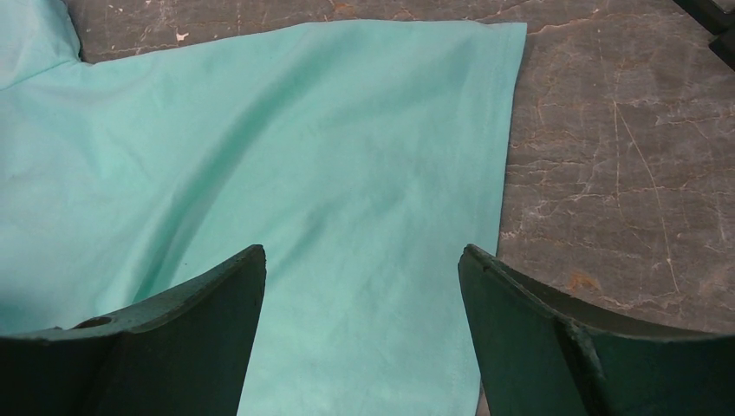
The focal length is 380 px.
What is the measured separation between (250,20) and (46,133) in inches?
7.83

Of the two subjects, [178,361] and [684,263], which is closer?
[178,361]

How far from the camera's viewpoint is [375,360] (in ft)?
0.842

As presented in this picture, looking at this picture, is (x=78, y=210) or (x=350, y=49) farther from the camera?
(x=78, y=210)

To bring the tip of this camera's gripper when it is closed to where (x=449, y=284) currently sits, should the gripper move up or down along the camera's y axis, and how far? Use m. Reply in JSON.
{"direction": "down", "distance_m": 0.034}

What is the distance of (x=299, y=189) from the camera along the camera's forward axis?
275 mm

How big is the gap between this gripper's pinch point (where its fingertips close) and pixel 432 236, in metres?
0.118

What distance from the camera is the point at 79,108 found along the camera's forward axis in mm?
311

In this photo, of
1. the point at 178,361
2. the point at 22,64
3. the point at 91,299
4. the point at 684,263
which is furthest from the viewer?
the point at 22,64

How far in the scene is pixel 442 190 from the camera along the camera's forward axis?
0.849 feet

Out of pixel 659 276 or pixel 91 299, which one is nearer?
pixel 659 276

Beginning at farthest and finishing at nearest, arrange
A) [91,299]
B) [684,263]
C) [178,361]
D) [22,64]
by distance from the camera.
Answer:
[22,64]
[91,299]
[684,263]
[178,361]

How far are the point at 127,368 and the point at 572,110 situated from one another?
276 millimetres

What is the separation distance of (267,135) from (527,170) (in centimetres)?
18.8

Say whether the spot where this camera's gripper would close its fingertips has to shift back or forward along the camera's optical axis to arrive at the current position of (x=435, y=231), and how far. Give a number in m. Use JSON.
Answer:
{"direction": "forward", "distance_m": 0.108}

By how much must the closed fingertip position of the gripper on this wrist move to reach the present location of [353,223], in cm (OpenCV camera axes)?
(-0.7, -0.7, 11.8)

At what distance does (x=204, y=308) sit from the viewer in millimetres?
92

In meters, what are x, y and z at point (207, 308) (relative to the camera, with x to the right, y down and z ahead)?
(-0.039, 0.025, 0.093)

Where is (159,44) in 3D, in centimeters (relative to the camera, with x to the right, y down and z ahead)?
(-17.0, -13.6, 30.6)

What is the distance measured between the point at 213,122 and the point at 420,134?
15.9 centimetres

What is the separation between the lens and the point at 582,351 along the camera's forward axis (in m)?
0.064

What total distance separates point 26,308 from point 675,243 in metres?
0.470

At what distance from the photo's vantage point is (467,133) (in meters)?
0.258

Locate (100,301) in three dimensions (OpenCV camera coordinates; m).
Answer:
(-0.207, 0.072, 0.290)

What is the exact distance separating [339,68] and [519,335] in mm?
234

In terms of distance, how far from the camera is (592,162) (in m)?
0.246

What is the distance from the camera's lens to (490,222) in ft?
0.828
